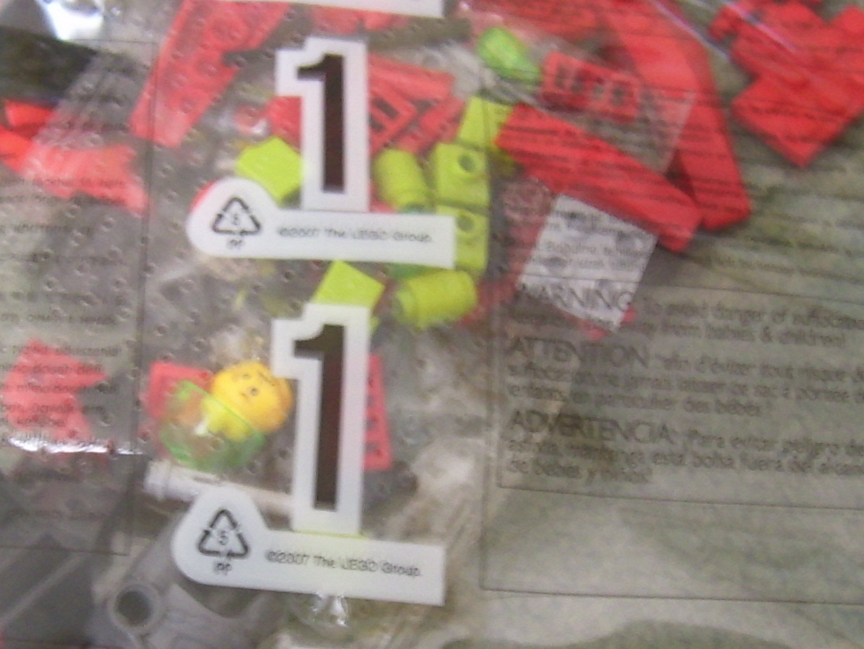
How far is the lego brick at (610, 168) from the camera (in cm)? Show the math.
Edges: (501, 126), (698, 225)
Physical size ≈ 3.5 cm
Apparent size = √((698 - 501)² + (225 - 126)²) = 220 px
Focal length ≈ 1850 px
Distance from the camera = focal length × physical size / apparent size = 1850 × 3.5 / 220 = 29.4 cm
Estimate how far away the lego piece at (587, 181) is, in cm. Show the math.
Edges: (501, 127), (698, 226)
Physical size ≈ 3.5 cm
Apparent size = √((698 - 501)² + (226 - 127)²) = 220 px
Distance from the camera = focal length × physical size / apparent size = 1850 × 3.5 / 220 = 29.4 cm
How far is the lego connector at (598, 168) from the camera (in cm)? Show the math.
Edges: (501, 128), (698, 227)
Physical size ≈ 3.5 cm
Apparent size = √((698 - 501)² + (227 - 128)²) = 220 px
Distance from the camera = focal length × physical size / apparent size = 1850 × 3.5 / 220 = 29.4 cm
